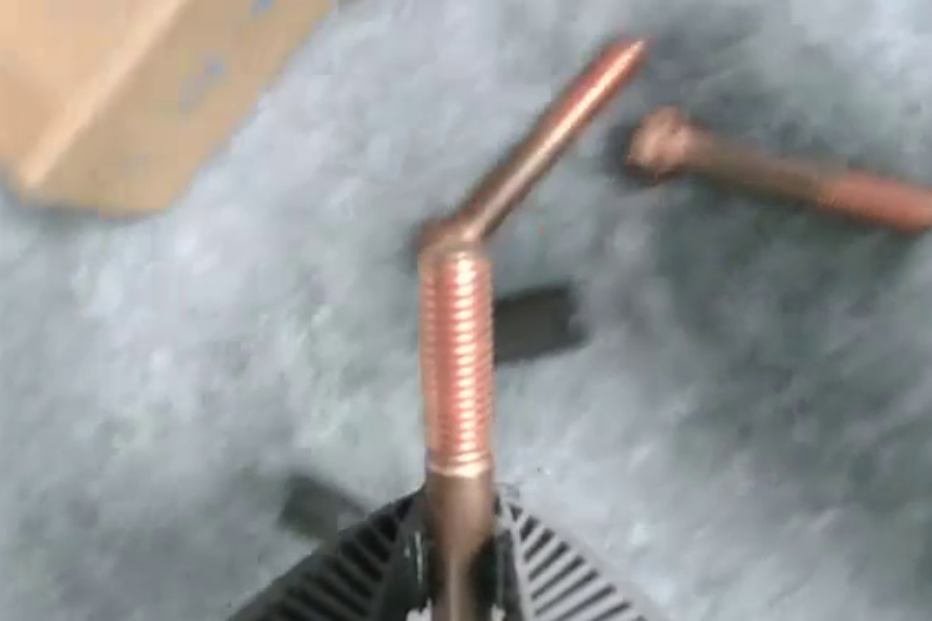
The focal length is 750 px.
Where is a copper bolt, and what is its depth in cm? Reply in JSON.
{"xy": [668, 145], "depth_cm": 18.1}
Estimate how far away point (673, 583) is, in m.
0.207
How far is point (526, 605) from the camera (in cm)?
9.7
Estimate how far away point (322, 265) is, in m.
0.210
